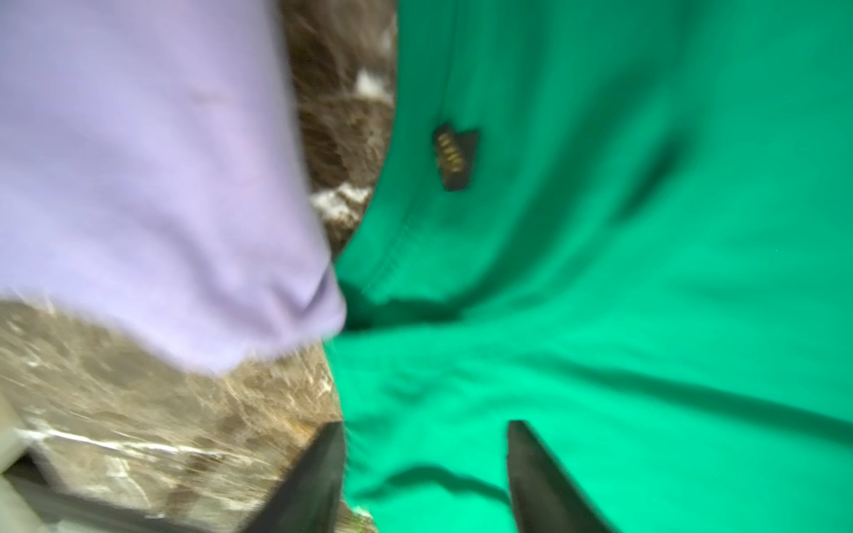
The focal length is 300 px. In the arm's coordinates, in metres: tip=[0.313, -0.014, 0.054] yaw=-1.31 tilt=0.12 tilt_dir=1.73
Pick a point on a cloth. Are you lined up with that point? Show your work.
Cloth: at (161, 230)
Spot straight below the gripper: (435, 338)
Error right in the picture ≈ -0.073 m
Error up in the picture ≈ 0.060 m
Picture right, in the arm's axes = (cos(yaw), sin(yaw)) = (cos(-1.31), sin(-1.31)) = (0.258, -0.966)
Picture up, in the arm's axes = (-sin(yaw), cos(yaw)) = (0.966, 0.258)
Move = error right × picture right + error up × picture up = -0.073 × (0.258, -0.966) + 0.060 × (0.966, 0.258) = (0.039, 0.086) m
Target = tip + move = (0.313, -0.014) + (0.039, 0.086) = (0.352, 0.072) m
Distance to move = √(0.039² + 0.086²) = 0.094 m
Lined up (within 0.02 m)? 0.094 ≥ 0.02, so no
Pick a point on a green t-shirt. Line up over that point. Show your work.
Green t-shirt: at (617, 296)
Spot straight below the gripper: (435, 338)
Error right in the picture ≈ 0.070 m
Error up in the picture ≈ 0.026 m
Picture right, in the arm's axes = (cos(yaw), sin(yaw)) = (cos(-1.31), sin(-1.31)) = (0.258, -0.966)
Picture up, in the arm's axes = (-sin(yaw), cos(yaw)) = (0.966, 0.258)
Move = error right × picture right + error up × picture up = 0.070 × (0.258, -0.966) + 0.026 × (0.966, 0.258) = (0.043, -0.061) m
Target = tip + move = (0.313, -0.014) + (0.043, -0.061) = (0.356, -0.075) m
Distance to move = √(0.043² + (-0.061)²) = 0.075 m
Lined up already (within 0.02 m)? 0.075 ≥ 0.02, so no
